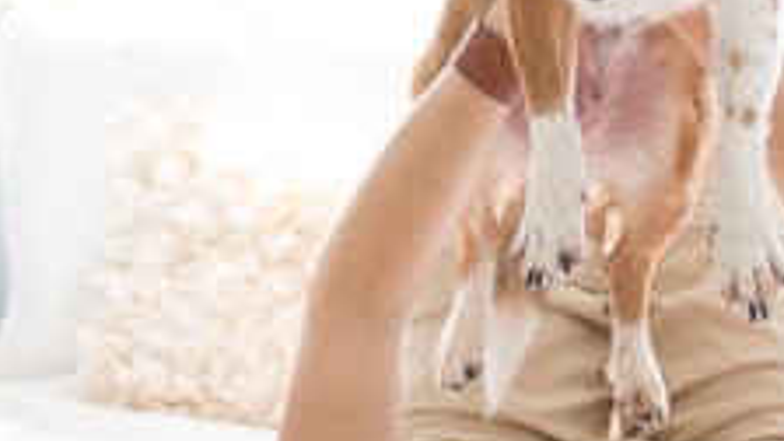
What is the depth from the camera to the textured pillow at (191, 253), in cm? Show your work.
Edges: (241, 124), (172, 415)
Real size across the line of sight ≈ 32.7 cm
Size in the image = √((241 - 172)² + (415 - 124)²) = 299 px
Focal length ≈ 2330 px
Depth = focal length · real size / size in the image = 2330 · 32.7 / 299 = 254.8 cm
